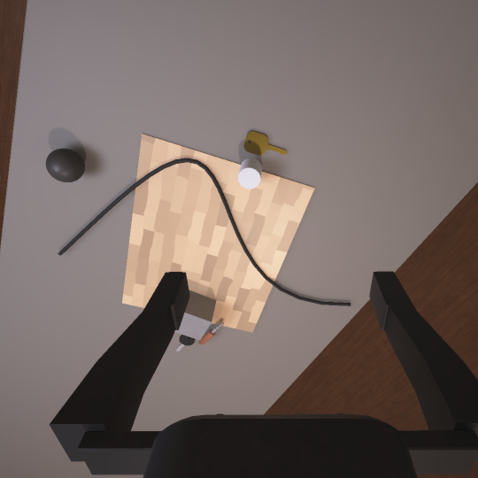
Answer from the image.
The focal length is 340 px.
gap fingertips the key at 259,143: 26.8 centimetres
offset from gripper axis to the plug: Left 11.7 centimetres, then down 32.2 centimetres
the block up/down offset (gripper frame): Down 24.5 centimetres
